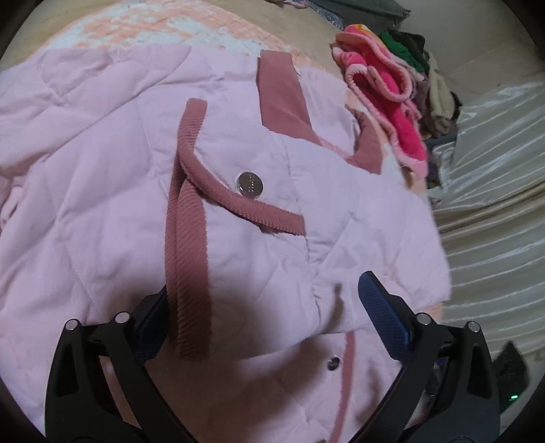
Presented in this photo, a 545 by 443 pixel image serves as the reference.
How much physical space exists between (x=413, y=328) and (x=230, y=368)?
4.04 inches

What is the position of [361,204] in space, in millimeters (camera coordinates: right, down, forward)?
(76, -10, 169)

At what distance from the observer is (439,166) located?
1232mm

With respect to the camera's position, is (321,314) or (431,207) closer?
(321,314)

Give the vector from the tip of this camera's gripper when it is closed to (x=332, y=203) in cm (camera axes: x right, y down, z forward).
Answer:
(4.3, -4.4, 1.3)

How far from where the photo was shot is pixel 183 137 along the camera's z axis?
0.303 feet

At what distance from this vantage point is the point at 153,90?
121 millimetres

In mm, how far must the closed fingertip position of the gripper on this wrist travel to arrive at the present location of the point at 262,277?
37

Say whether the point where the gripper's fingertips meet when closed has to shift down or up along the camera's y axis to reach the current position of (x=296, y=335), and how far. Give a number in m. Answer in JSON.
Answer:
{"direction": "down", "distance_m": 0.029}

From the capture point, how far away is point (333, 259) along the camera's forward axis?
0.435ft

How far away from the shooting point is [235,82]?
172 mm

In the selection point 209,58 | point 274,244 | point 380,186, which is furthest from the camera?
point 380,186

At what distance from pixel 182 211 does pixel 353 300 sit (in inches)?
4.80

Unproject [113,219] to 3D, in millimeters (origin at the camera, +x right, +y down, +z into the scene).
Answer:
(-87, 1, 91)

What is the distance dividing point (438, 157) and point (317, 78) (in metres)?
1.672

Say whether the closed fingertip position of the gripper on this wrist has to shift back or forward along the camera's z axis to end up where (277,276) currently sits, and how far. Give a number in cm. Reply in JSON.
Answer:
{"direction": "back", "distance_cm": 3.0}

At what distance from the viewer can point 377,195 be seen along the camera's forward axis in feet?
0.627

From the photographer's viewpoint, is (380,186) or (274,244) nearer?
(274,244)

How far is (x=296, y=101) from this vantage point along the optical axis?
19.8 cm

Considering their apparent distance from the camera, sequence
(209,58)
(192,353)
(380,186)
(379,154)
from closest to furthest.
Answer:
(192,353) < (209,58) < (380,186) < (379,154)

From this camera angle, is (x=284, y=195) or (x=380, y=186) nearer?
(x=284, y=195)

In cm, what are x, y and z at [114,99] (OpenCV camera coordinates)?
(-11.2, -8.3, 10.0)

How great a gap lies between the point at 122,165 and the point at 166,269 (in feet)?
0.223

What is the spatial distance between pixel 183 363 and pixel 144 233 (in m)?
0.076

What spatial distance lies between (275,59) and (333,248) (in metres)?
0.219

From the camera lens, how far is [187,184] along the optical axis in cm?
9.0

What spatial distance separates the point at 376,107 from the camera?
1.609 feet
